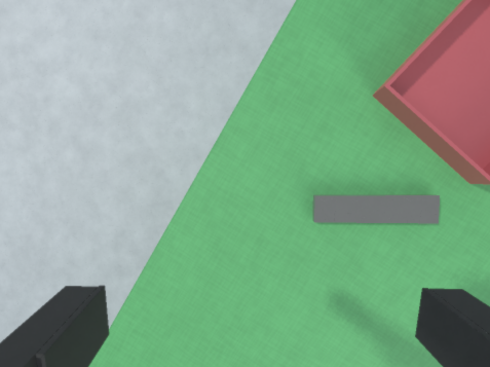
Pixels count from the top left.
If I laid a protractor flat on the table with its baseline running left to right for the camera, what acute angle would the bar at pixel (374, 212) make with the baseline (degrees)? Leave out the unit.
0
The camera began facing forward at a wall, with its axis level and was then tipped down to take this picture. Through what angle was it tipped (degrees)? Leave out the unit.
85
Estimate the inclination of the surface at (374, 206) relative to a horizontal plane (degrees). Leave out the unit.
0
